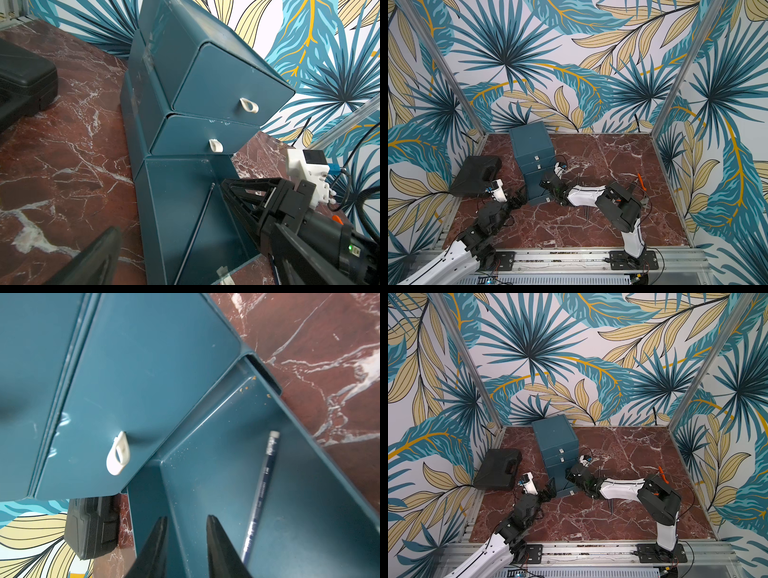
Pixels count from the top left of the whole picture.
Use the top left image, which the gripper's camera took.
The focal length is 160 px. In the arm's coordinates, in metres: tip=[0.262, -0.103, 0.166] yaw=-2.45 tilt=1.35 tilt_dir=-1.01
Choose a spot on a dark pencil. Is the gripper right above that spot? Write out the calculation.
Dark pencil: pixel (200, 222)
Going straight down, the gripper lands at: (124, 281)
Offset right in the picture ≈ 0.099 m
Offset up in the picture ≈ 0.083 m
Picture right, in the arm's axes = (cos(yaw), sin(yaw)) = (cos(-2.45), sin(-2.45)) = (-0.770, -0.638)
Picture up, in the arm's axes = (-sin(yaw), cos(yaw)) = (0.638, -0.770)
Move = offset right × picture right + offset up × picture up = 0.099 × (-0.770, -0.638) + 0.083 × (0.638, -0.770) = (-0.023, -0.127) m
Goal = tip + move = (0.262, -0.103) + (-0.023, -0.127) = (0.239, -0.230) m
Length of the move = √((-0.023)² + (-0.127)²) = 0.129 m
Lined up (within 0.02 m)? 0.129 ≥ 0.02, so no
